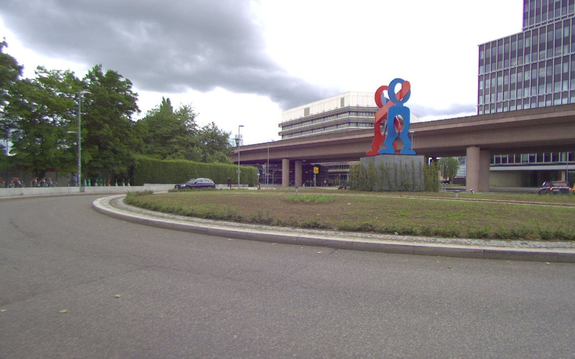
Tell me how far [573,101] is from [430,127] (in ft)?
65.0

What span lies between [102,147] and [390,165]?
36.9 metres

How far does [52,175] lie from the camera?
43.0 meters

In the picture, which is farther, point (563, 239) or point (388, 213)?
point (388, 213)

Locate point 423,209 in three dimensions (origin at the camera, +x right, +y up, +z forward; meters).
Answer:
(4.37, -0.94, 11.33)

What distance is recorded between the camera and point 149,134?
197 ft

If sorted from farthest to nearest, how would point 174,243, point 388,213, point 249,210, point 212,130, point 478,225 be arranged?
1. point 212,130
2. point 249,210
3. point 388,213
4. point 478,225
5. point 174,243

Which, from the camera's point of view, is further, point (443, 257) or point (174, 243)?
point (174, 243)

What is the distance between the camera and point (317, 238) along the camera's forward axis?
7.56 m

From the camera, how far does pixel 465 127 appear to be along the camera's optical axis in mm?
61285

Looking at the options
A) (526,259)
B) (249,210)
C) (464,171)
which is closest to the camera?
(526,259)

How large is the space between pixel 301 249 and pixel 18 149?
39.3 meters

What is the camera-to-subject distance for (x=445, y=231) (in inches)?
326

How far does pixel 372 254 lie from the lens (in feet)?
22.7

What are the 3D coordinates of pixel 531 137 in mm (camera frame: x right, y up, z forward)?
(37459, 6131, 54939)

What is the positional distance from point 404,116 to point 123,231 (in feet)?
65.8

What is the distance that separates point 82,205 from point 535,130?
200ft

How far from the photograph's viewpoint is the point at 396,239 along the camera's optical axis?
311 inches

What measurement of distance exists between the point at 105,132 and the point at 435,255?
43174 millimetres

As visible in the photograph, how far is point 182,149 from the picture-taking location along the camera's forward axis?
2331 inches

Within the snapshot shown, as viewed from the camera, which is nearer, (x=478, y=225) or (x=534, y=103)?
(x=478, y=225)

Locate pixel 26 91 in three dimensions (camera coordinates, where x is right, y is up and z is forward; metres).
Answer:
(-25.29, 8.21, 32.96)

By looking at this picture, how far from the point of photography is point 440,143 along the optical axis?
64779 millimetres
